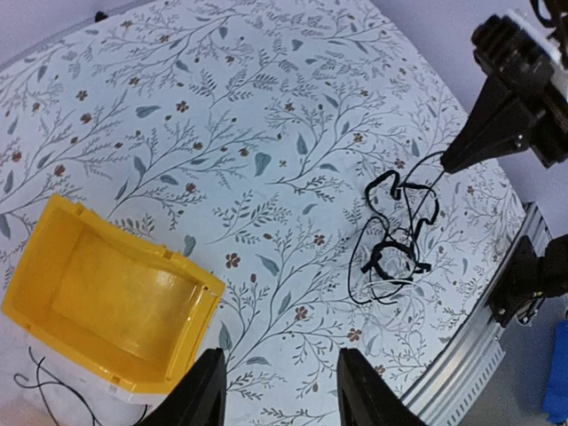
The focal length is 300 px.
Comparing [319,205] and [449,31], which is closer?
[319,205]

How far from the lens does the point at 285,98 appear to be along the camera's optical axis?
1.306 ft

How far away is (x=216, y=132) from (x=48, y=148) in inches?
8.57

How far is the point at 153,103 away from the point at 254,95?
133 millimetres

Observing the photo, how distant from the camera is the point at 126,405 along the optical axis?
241 mm

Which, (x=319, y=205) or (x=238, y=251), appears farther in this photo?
(x=319, y=205)

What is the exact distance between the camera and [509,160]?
529mm

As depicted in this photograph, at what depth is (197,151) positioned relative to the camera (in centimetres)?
34.3

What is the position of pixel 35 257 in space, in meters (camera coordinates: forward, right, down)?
(0.201, -0.213, 0.043)

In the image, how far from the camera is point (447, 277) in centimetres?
39.3

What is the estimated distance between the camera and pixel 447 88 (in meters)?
0.524

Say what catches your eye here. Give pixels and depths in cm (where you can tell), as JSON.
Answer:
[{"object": "yellow bin", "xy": [115, 302], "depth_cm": 27.0}, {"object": "table cover", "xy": [222, 133], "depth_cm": 35.8}, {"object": "cables", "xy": [395, 241]}]

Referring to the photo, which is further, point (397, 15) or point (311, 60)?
point (397, 15)

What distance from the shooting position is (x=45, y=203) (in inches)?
10.82

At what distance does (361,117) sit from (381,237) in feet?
0.590

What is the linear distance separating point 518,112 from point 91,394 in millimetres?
446

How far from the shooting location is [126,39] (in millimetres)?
359

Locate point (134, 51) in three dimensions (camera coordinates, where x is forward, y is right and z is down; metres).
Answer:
(0.357, -0.209, -0.223)
